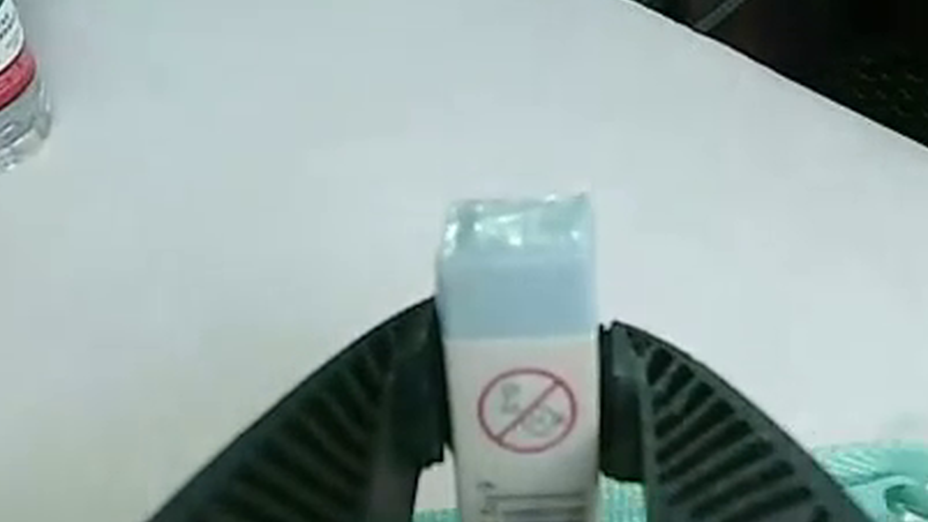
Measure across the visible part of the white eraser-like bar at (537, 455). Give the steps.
True size ~ 1.8 cm
Endpoints: (456, 459), (596, 453)
Apparent size = sqrt((596 - 456)**2 + (459 - 453)**2) = 140 px
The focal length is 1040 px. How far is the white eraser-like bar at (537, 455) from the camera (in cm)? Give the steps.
Depth = focal length * true size / apparent size = 1040 * 1.8 / 140 = 13.4 cm
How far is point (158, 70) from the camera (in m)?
0.53
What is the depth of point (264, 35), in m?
0.56
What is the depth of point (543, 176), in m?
0.49
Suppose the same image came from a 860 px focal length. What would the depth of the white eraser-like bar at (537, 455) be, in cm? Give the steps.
Depth = focal length * true size / apparent size = 860 * 1.8 / 140 = 11.1 cm
